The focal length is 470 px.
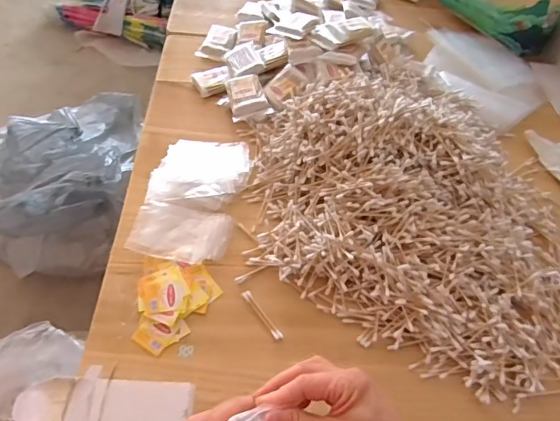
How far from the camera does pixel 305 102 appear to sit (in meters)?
0.678

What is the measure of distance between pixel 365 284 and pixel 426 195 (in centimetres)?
13.8

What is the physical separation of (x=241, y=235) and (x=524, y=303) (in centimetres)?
35.0

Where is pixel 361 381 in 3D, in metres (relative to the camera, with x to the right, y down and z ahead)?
(0.059, 0.124, 0.363)

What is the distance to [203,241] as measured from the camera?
60.9 centimetres

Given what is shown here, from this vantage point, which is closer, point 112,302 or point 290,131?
point 112,302

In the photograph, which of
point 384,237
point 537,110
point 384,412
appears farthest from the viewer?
point 537,110

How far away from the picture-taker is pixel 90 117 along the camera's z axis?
1.261 meters

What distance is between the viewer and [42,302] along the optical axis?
3.440 feet

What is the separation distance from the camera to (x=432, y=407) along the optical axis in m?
0.540

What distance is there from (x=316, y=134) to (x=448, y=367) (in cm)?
32.8

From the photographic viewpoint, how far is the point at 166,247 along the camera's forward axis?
1.961 ft

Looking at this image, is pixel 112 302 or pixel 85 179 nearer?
pixel 112 302

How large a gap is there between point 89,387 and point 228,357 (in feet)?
0.491

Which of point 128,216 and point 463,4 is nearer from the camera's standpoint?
point 128,216

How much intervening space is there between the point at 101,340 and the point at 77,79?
1235 millimetres

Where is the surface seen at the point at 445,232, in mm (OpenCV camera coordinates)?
(204, 25, 605)

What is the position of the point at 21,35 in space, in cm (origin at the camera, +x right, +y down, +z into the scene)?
(-91.4, -62.0, 158.5)

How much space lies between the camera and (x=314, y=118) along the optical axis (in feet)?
2.129

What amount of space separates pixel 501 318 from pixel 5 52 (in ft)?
5.416

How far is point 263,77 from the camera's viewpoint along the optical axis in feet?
2.556

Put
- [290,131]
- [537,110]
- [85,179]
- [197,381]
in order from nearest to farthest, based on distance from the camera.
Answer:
[197,381] → [290,131] → [537,110] → [85,179]

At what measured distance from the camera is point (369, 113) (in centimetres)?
65.1
